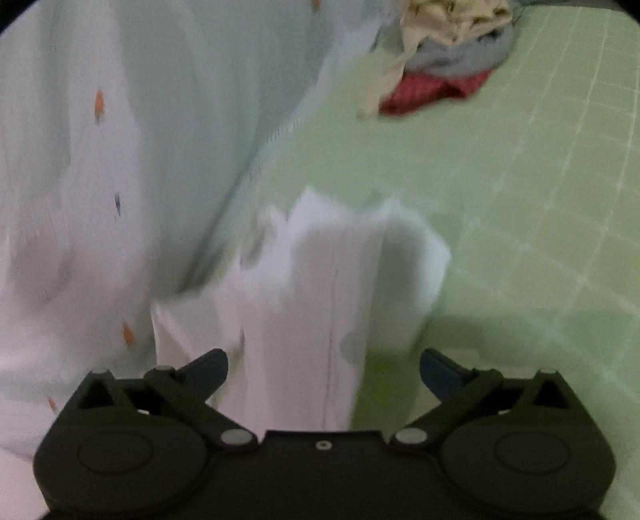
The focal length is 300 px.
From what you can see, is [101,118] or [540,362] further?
[101,118]

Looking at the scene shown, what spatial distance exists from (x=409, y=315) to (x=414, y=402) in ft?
0.195

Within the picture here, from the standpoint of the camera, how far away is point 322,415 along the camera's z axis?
209mm

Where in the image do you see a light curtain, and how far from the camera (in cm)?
(80, 180), 42.7 cm

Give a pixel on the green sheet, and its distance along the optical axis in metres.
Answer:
(499,199), 0.177 metres

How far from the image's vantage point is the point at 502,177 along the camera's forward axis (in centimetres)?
18.1

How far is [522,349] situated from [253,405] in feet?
0.830

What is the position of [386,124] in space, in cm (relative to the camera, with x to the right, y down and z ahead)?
(7.5, -19.0, 32.9)

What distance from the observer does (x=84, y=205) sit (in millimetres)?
438

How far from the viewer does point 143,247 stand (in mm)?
493

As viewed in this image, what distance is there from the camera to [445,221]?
20.8 centimetres

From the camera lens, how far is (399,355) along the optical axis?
18.9 centimetres

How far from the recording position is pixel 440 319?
0.177 meters

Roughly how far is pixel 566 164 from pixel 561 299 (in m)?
0.098

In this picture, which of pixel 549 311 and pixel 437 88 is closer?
pixel 549 311

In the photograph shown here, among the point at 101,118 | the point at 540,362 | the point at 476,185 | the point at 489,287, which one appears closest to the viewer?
the point at 540,362

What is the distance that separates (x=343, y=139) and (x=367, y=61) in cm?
26.1

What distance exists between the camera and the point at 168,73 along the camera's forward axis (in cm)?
41.5

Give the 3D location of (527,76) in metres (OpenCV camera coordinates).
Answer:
(0.193, -0.193, 0.186)
